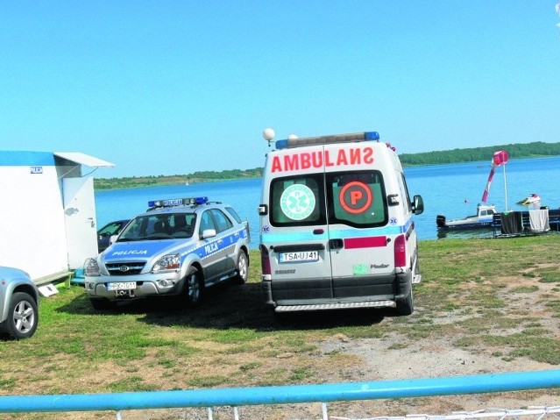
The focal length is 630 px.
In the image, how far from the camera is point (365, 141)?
8.51 m

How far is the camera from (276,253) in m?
8.52

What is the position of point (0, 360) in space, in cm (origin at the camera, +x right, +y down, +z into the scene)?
(-339, 183, 769)

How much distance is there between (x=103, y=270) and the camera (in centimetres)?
1055

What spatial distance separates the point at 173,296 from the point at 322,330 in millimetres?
3293

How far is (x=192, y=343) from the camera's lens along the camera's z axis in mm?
8087

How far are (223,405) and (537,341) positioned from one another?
5.49m

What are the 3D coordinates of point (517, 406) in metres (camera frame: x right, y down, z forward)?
(1.80, 1.49, 4.81)

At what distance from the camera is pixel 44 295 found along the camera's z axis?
12.5 meters

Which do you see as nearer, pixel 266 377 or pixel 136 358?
pixel 266 377

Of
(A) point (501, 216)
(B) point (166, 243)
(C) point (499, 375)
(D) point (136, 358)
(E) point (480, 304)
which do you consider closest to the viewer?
(C) point (499, 375)

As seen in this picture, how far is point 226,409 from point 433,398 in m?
1.71

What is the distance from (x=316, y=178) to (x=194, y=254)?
336 cm

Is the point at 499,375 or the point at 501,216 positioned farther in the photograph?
the point at 501,216

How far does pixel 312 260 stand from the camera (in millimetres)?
8406

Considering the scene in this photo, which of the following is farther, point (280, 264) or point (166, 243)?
point (166, 243)

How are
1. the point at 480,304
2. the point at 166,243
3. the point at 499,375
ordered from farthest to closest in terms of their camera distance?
1. the point at 166,243
2. the point at 480,304
3. the point at 499,375

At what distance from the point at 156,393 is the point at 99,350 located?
19.8 ft

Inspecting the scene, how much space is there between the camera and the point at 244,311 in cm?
1018

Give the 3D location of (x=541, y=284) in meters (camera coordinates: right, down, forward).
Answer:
(4.27, 1.22, 10.36)

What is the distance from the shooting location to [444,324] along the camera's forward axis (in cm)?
808

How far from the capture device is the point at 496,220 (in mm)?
34304

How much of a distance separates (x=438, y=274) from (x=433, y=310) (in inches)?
129
